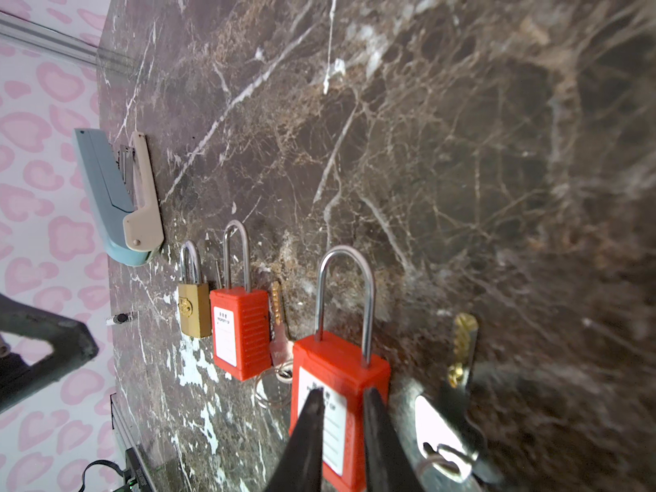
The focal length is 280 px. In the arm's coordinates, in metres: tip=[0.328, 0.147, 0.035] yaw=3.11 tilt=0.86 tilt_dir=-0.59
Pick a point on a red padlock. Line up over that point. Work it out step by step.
Red padlock: at (333, 360)
Where the gripper would land: (372, 382)
Error right in the image ≈ -0.010 m
Error up in the image ≈ 0.009 m
Image right, in the arm's axes = (cos(yaw), sin(yaw)) = (cos(3.11), sin(3.11)) = (-1.000, 0.032)
Image up, in the arm's axes = (-sin(yaw), cos(yaw)) = (-0.032, -1.000)
Move = error right * image right + error up * image up = -0.010 * (-1.000, 0.032) + 0.009 * (-0.032, -1.000) = (0.010, -0.009) m
Target = tip + move = (0.328, 0.147) + (0.010, -0.009) = (0.338, 0.138) m
Distance to move = sqrt(0.010^2 + (-0.009)^2) = 0.013 m
Already lined up (within 0.02 m)? 0.013 < 0.02, so yes
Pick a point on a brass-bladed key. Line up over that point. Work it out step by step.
Brass-bladed key: at (463, 340)
Where the gripper would land: (372, 382)
Error right in the image ≈ 0.032 m
Error up in the image ≈ 0.022 m
Image right, in the arm's axes = (cos(yaw), sin(yaw)) = (cos(3.11), sin(3.11)) = (-1.000, 0.032)
Image up, in the arm's axes = (-sin(yaw), cos(yaw)) = (-0.032, -1.000)
Move = error right * image right + error up * image up = 0.032 * (-1.000, 0.032) + 0.022 * (-0.032, -1.000) = (-0.033, -0.021) m
Target = tip + move = (0.328, 0.147) + (-0.033, -0.021) = (0.295, 0.126) m
Distance to move = sqrt((-0.033)^2 + (-0.021)^2) = 0.039 m
Already lined up (within 0.02 m)? 0.039 >= 0.02, so no
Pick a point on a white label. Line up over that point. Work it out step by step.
White label: at (335, 429)
Where the gripper would land: (372, 382)
Error right in the image ≈ -0.007 m
Error up in the image ≈ -0.015 m
Image right, in the arm's axes = (cos(yaw), sin(yaw)) = (cos(3.11), sin(3.11)) = (-1.000, 0.032)
Image up, in the arm's axes = (-sin(yaw), cos(yaw)) = (-0.032, -1.000)
Move = error right * image right + error up * image up = -0.007 * (-1.000, 0.032) + (-0.015) * (-0.032, -1.000) = (0.007, 0.015) m
Target = tip + move = (0.328, 0.147) + (0.007, 0.015) = (0.335, 0.162) m
Distance to move = sqrt(0.007^2 + 0.015^2) = 0.017 m
Already lined up (within 0.02 m)? 0.017 < 0.02, so yes
